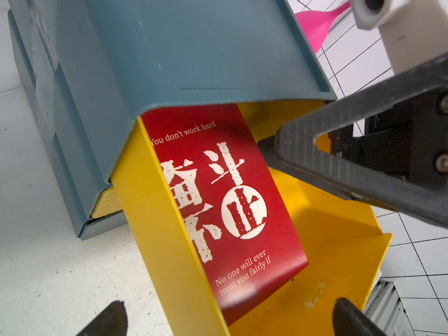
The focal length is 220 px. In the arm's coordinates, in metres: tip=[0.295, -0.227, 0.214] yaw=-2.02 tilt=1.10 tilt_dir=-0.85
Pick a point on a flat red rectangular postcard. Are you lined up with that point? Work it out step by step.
Flat red rectangular postcard: at (225, 205)
Spot straight below the gripper: (109, 309)
Gap right in the image ≈ 0.016 m
Gap up in the image ≈ 0.053 m
Image right, in the arm's axes = (cos(yaw), sin(yaw)) = (cos(-2.02), sin(-2.02)) = (-0.434, -0.901)
Image up, in the arm's axes = (-sin(yaw), cos(yaw)) = (0.901, -0.434)
Move = gap right * image right + gap up * image up = 0.016 * (-0.434, -0.901) + 0.053 * (0.901, -0.434) = (0.041, -0.037) m
Goal = tip + move = (0.295, -0.227) + (0.041, -0.037) = (0.336, -0.264) m
Length of the move = sqrt(0.041^2 + (-0.037)^2) = 0.055 m
Lined up (within 0.02 m)? 0.055 >= 0.02, so no
